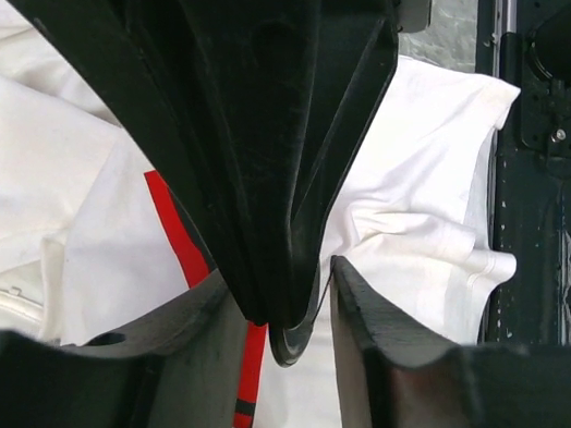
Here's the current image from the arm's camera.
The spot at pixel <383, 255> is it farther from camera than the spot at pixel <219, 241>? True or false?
True.
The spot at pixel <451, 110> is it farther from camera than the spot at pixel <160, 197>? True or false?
True.
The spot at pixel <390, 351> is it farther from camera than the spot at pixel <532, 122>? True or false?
False.
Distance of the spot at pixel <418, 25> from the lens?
107 mm.
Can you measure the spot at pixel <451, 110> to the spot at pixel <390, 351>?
328 mm.
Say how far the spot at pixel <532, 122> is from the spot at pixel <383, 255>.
195 mm.
